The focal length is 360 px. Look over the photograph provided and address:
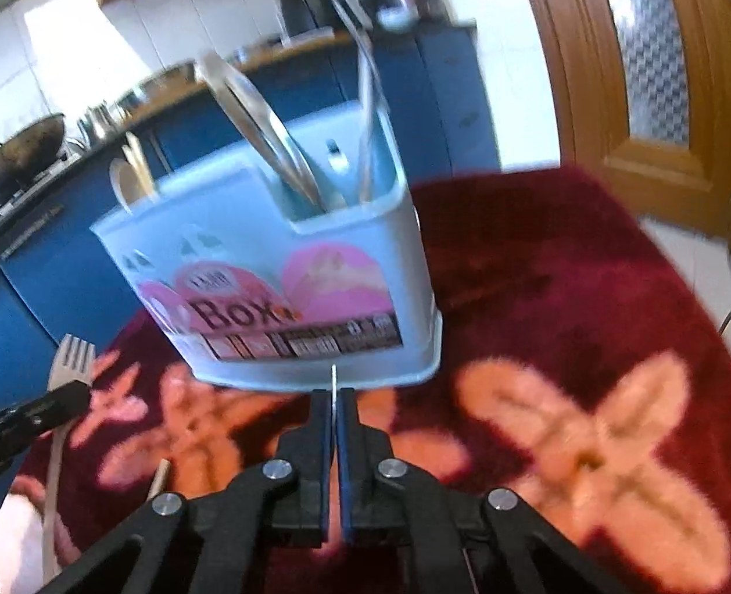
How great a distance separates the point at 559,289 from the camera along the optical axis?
220mm

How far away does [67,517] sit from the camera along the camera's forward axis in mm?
151

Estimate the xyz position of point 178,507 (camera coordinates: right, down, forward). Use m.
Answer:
(-0.039, 0.046, 0.059)

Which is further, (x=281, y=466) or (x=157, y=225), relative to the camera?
(x=157, y=225)

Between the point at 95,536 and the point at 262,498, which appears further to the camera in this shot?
the point at 95,536

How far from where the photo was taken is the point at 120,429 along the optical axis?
21.8cm

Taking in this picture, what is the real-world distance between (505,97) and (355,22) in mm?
695

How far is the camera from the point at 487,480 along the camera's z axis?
13.5 centimetres

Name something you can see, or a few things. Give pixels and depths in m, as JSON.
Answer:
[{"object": "pale fork", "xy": [71, 365], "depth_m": 0.152}]

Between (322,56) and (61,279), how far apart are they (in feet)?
2.497

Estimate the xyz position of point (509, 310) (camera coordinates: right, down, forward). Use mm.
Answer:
(94, 8, 219)

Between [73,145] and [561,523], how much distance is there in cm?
125.1

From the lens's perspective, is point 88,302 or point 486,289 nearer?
point 486,289

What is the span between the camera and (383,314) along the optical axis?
0.174 meters

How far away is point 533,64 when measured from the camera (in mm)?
1045

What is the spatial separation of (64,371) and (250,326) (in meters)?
0.118

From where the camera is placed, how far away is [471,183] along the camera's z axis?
0.385m

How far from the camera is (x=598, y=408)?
14.6 cm
